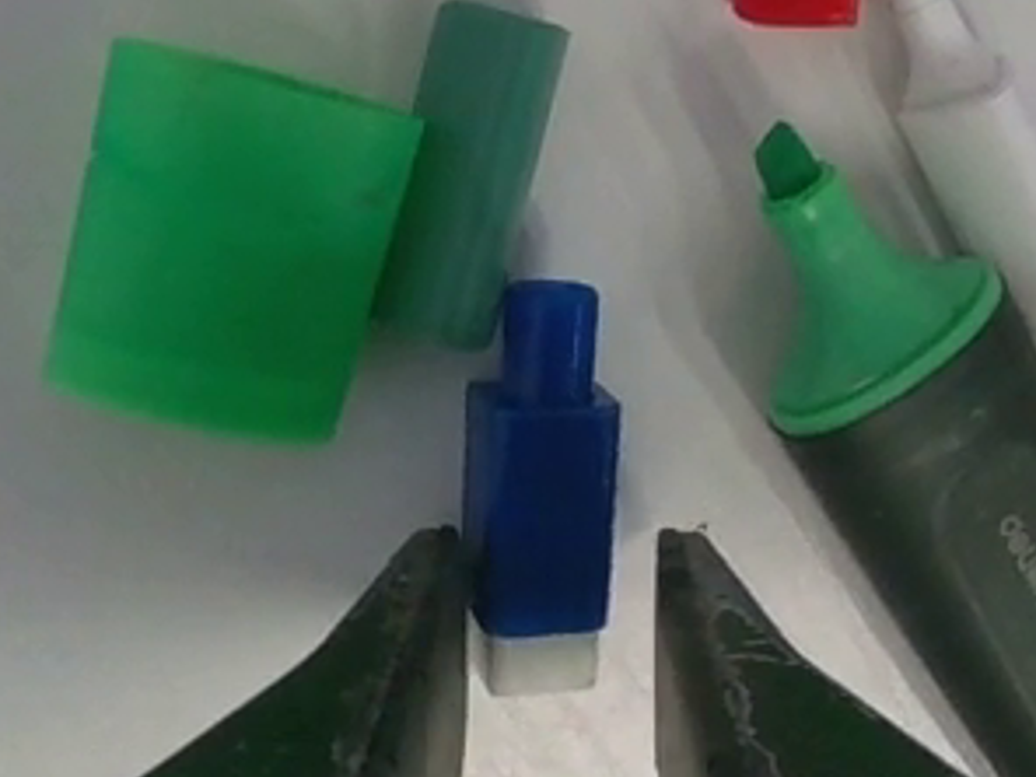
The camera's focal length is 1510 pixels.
The z-distance from the camera to the green cap located at 253,166 is 12 cm.
The z-distance from the camera to the white pen is 15 cm.
